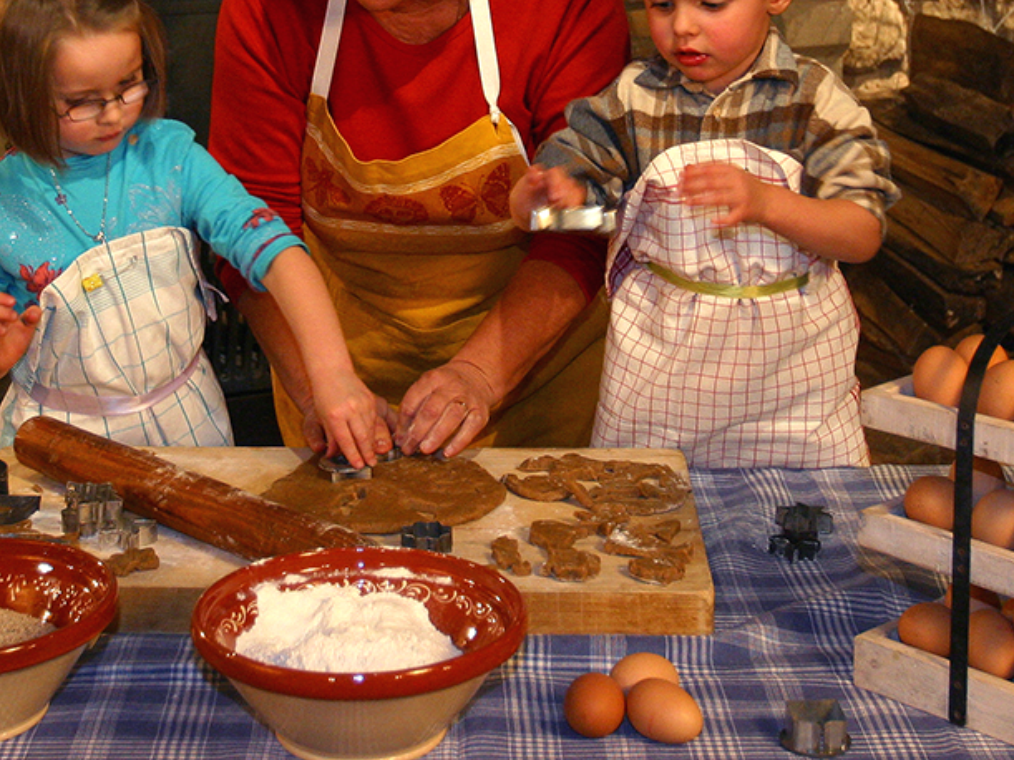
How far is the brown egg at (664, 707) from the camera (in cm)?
128.0
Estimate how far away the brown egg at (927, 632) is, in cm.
134.4
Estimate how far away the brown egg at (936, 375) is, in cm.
136.4
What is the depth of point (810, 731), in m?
1.261
